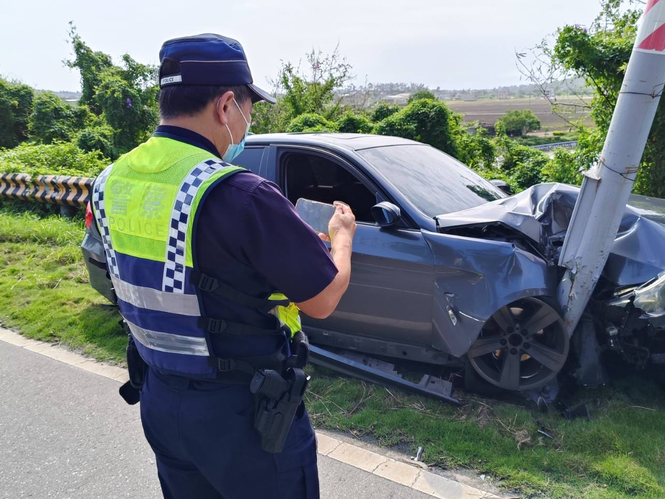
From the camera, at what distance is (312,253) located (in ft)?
4.79

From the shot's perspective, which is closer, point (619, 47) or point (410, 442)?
point (410, 442)

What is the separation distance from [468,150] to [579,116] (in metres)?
1.68

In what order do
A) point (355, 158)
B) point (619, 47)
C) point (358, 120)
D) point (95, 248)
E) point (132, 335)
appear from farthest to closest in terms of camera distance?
point (358, 120)
point (619, 47)
point (95, 248)
point (355, 158)
point (132, 335)

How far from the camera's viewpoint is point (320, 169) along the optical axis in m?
4.78

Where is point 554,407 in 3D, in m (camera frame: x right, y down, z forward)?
(1.40, 1.00, 3.46)

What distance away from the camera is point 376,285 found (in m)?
3.75

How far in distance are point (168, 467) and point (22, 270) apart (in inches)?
242

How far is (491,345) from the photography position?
138 inches

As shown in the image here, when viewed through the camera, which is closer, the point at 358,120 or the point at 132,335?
the point at 132,335

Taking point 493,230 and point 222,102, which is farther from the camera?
point 493,230

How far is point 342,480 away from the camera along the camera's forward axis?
9.91ft

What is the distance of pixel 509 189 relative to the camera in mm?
5054

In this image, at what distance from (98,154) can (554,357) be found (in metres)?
11.8

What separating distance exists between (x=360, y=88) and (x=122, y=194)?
15280 millimetres

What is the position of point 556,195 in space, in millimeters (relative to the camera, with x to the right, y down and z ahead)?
(1524, -369, 3725)

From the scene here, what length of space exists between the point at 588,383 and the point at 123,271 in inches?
115

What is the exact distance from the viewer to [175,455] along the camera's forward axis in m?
1.65

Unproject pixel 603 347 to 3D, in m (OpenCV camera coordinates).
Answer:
(1.69, 0.61, 3.40)

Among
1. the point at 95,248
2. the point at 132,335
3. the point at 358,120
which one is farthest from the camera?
the point at 358,120

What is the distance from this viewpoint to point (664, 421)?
3.26 m

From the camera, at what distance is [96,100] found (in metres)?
16.1

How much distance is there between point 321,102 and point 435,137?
632cm
